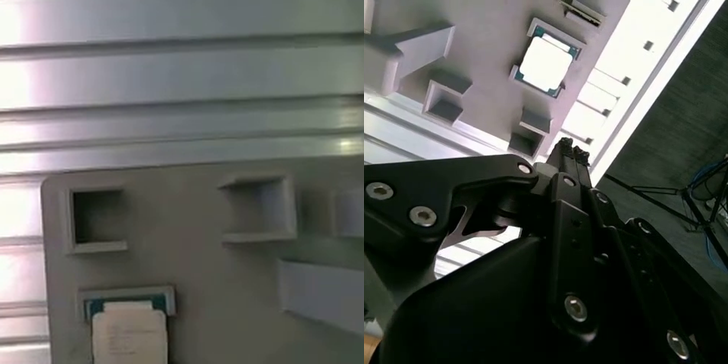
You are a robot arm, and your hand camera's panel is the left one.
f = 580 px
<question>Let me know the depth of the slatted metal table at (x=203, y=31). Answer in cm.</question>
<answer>Somewhere near 37.4 centimetres.</answer>
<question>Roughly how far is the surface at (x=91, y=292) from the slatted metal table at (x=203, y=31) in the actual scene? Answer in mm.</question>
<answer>Estimated: 178 millimetres.</answer>
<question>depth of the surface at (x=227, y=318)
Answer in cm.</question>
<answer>Somewhere near 35.6 centimetres.</answer>
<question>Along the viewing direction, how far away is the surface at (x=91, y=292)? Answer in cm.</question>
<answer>Somewhere near 33.1 centimetres.</answer>
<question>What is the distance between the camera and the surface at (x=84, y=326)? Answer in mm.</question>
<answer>The depth is 338 millimetres.</answer>
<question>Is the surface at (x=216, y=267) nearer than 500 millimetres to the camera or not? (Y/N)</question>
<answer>Y.</answer>
